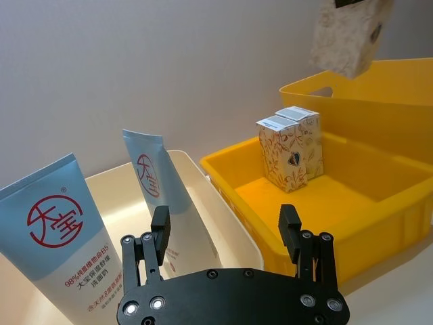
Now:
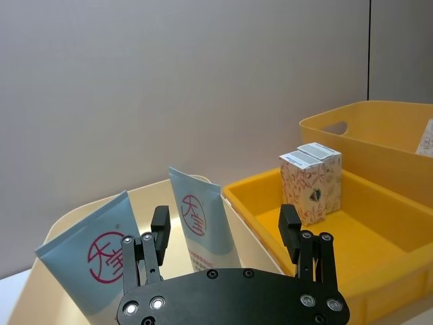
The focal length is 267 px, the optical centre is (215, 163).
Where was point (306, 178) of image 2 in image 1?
[282, 141]
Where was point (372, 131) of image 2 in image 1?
[359, 95]
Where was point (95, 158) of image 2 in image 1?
[67, 138]
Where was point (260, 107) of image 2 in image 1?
[237, 77]
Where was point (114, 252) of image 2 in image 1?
[61, 217]
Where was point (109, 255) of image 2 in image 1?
[54, 219]
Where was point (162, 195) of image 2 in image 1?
hidden
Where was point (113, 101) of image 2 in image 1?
[80, 78]
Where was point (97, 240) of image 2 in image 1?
[38, 203]
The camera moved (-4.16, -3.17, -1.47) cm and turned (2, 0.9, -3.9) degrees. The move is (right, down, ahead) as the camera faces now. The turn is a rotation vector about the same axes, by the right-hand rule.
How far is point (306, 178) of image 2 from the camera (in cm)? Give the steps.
In image 1: (282, 141)
Lens distortion: small
Corrected for the turn = (282, 141) rotated by (-2, -0.9, 3.9) degrees = (278, 155)
Shift in x = 278 − 306 = -28 px
Pixels from centre = 278 − 215 = 63 px
Depth = (focal length × move right − pixels from centre × move ahead) / shift = (267 × (-4.16) − 63 × (-1.47)) / (-28) = (-1110.72 − (-92.61)) / (-28) = -1018.11 / (-28) = 36.4 cm
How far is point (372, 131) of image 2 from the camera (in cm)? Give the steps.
In image 1: (359, 95)
Lens distortion: small
Corrected for the turn = (359, 95) rotated by (-2, -0.9, 3.9) degrees = (356, 115)
Shift in x = 356 − 372 = -16 px
Pixels from centre = 356 − 215 = 141 px
Depth = (focal length × move right − pixels from centre × move ahead) / shift = (267 × (-4.16) − 141 × (-1.47)) / (-16) = (-1110.72 − (-207.27)) / (-16) = -903.45 / (-16) = 56.5 cm
